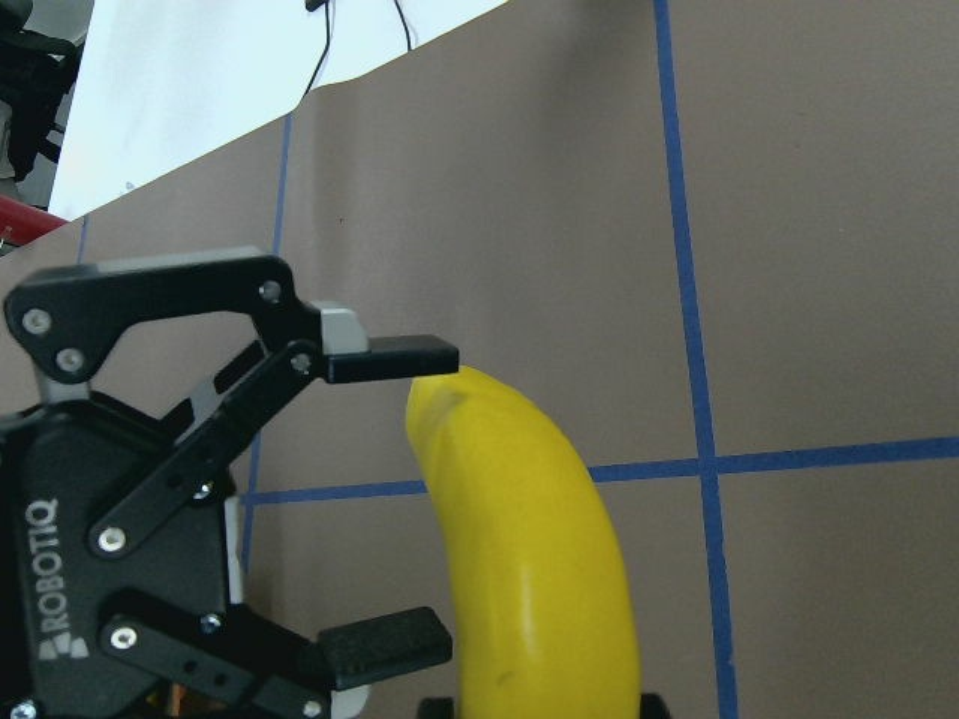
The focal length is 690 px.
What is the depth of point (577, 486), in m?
0.147
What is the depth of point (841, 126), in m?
0.402
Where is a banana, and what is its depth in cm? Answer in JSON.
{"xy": [547, 647], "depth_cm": 12.2}
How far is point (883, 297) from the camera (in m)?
0.367
